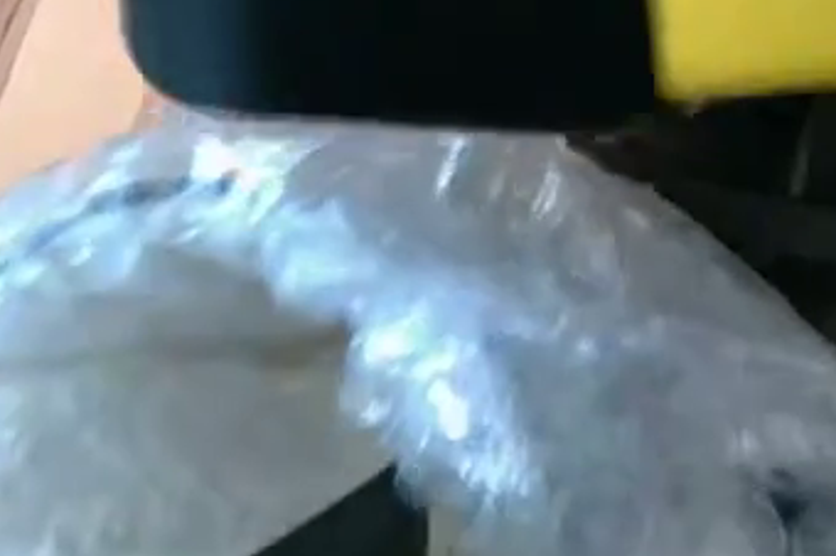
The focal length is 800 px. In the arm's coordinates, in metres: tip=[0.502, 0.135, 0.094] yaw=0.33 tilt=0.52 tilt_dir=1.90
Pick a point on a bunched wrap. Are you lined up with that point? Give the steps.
Bunched wrap: pixel (561, 409)
Spot straight below the gripper: (608, 499)
Gap right in the image: about -0.007 m
Gap up in the image: about 0.010 m
Image right, in the arm's axes = (cos(yaw), sin(yaw)) = (cos(0.33), sin(0.33)) = (0.946, 0.324)
Image up, in the arm's axes = (-sin(yaw), cos(yaw)) = (-0.324, 0.946)
Move = gap right * image right + gap up * image up = -0.007 * (0.946, 0.324) + 0.010 * (-0.324, 0.946) = (-0.010, 0.007) m
Goal = tip + move = (0.502, 0.135) + (-0.010, 0.007) = (0.492, 0.142) m
Distance to move = sqrt((-0.010)^2 + 0.007^2) = 0.012 m
Lined up (within 0.02 m)? 0.012 < 0.02, so yes
